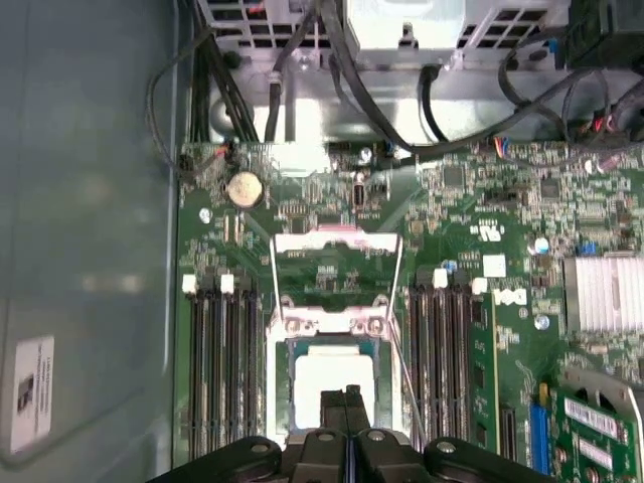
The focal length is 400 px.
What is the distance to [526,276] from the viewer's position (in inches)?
9.14

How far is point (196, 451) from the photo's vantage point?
0.220 meters

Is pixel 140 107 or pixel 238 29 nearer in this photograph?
pixel 140 107

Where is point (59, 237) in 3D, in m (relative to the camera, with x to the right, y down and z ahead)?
(-0.084, -0.002, 0.128)

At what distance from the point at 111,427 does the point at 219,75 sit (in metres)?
0.202

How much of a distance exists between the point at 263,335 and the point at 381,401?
0.076 m

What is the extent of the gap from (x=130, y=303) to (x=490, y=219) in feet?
0.652

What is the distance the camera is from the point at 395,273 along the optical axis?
22.7cm

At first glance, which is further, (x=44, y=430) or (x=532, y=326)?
(x=532, y=326)

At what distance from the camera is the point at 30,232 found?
0.115 meters

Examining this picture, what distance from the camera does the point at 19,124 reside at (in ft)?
0.365

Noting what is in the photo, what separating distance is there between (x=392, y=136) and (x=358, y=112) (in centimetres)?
5.8

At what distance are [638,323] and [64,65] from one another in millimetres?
298

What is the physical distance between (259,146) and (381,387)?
6.18 inches

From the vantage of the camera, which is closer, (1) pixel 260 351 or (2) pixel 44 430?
(2) pixel 44 430

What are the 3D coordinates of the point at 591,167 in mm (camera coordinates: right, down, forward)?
(164, -47, 238)

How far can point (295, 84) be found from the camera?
0.257 metres

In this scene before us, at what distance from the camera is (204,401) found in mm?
222

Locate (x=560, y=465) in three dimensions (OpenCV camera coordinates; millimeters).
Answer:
(123, 112, 201)

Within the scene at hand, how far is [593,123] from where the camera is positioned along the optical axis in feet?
0.769

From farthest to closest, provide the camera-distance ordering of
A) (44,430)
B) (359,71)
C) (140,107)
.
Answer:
(359,71) > (140,107) > (44,430)

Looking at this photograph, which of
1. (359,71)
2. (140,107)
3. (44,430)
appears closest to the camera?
(44,430)

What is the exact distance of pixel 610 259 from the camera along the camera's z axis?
0.739 feet
